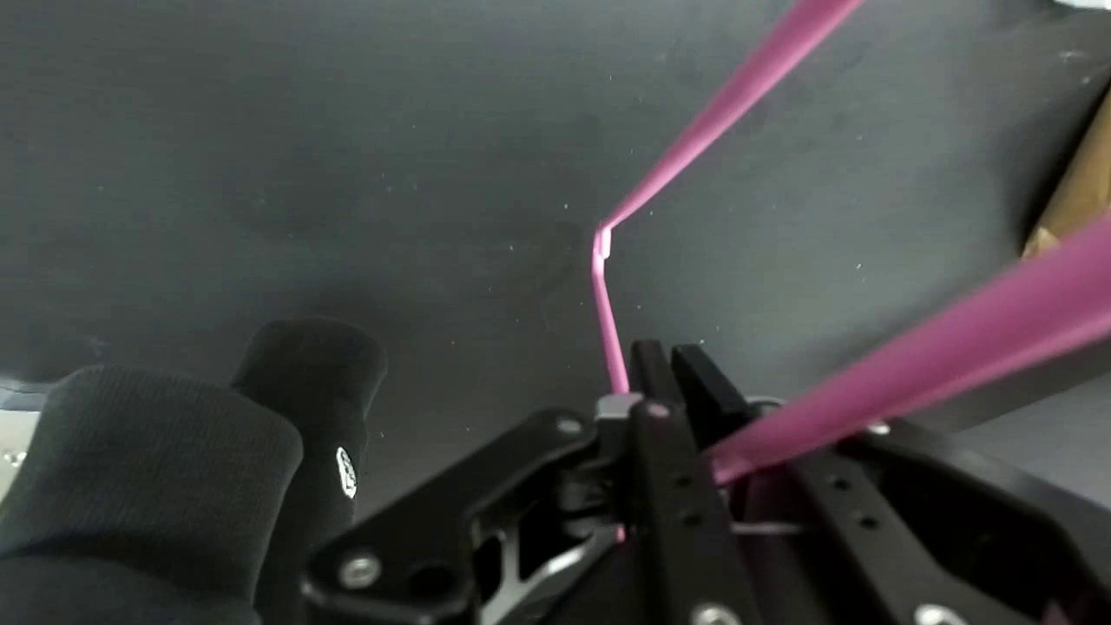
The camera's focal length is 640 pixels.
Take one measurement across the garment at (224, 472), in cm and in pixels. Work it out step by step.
Physical span ≈ 11.8 cm
Opposite edges: (20, 472), (339, 472)
Span in pixels = 339 − 20 = 319 px
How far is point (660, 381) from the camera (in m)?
0.145
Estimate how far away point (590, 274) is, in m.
0.436
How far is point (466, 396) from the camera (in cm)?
48.3
